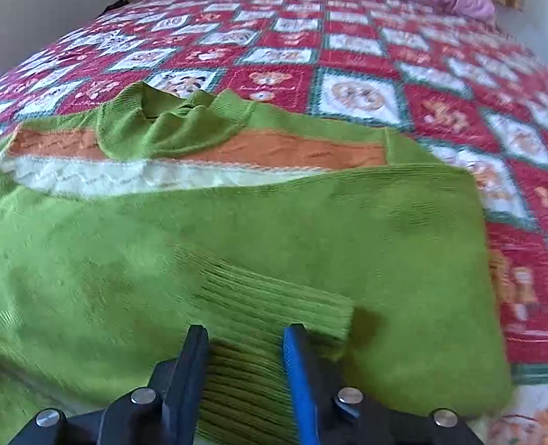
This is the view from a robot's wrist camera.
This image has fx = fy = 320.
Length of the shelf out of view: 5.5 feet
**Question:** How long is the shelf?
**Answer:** The shelf is 5.5 feet long.

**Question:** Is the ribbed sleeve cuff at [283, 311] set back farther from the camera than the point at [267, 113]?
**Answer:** No.

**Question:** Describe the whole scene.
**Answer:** A green garment with white and orange bands is laid out on a red cloth patterned with pale squares. A ribbed cuff lies across the middle of the garment. Two dark gripper fingers reach in from the bottom edge.

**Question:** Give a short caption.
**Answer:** Gripper over a green garment

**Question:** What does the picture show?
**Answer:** A green garment with a ribbed cuff lies on a red and white patterned cloth, with dark gripper fingers in front of it.

